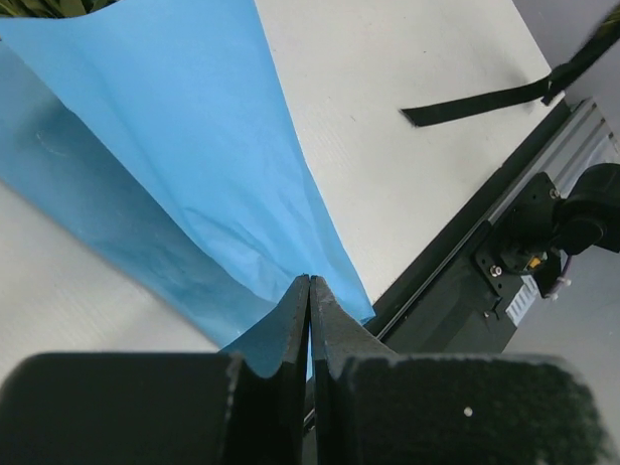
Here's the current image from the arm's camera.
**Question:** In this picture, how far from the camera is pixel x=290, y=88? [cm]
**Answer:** 40.9 cm

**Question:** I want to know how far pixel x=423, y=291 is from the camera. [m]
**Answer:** 0.452 m

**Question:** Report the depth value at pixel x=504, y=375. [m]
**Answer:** 0.032 m

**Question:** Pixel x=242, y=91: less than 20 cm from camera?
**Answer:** nope

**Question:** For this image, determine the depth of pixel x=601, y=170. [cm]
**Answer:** 42.3 cm

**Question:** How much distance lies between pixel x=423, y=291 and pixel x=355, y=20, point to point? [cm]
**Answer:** 32.3 cm

